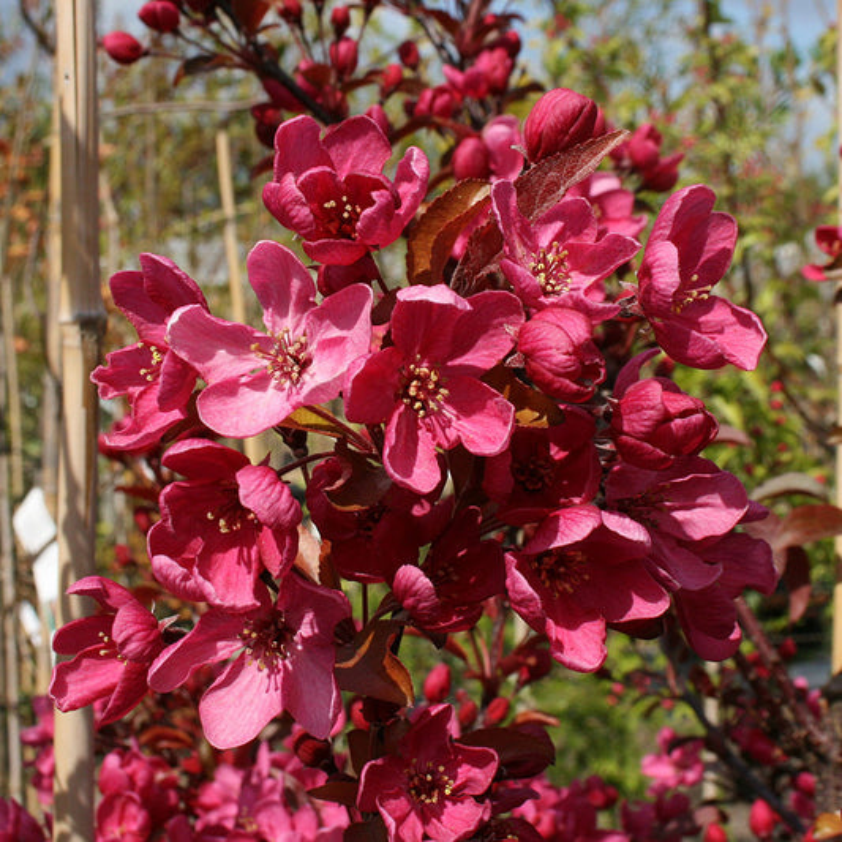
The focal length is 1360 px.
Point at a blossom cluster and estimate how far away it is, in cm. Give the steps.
Location: (424, 449)
Endpoints: (291, 834), (518, 45)
Apparent size = √((518 − 291)² + (834 − 45)²) = 821 px
Real size ≈ 17.5 cm
Depth = focal length × real size ÷ apparent size = 1360 × 17.5 ÷ 821 = 29.0 cm
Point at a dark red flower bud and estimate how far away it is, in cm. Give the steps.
Location: (561, 124)
Endpoints: (525, 141), (597, 106)
Apparent size = √((597 − 525)² + (141 − 106)²) = 80 px
Real size ≈ 1.8 cm
Depth = focal length × real size ÷ apparent size = 1360 × 1.8 ÷ 80 = 30.6 cm
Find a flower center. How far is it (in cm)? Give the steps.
Location: (422, 387)
Endpoints: (416, 357), (432, 413)
Apparent size = √((432 − 416)² + (413 − 357)²) = 58 px
Real size ≈ 1.2 cm
Depth = focal length × real size ÷ apparent size = 1360 × 1.2 ÷ 58 = 28.1 cm
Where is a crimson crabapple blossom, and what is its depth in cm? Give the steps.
Location: (436, 381)
Endpoints: (397, 482), (473, 296)
Apparent size = √((473 − 397)² + (482 − 296)²) = 201 px
Real size ≈ 4.1 cm
Depth = focal length × real size ÷ apparent size = 1360 × 4.1 ÷ 201 = 27.7 cm
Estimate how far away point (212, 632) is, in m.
0.29
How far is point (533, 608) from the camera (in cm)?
27.2
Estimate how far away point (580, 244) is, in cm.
29.3
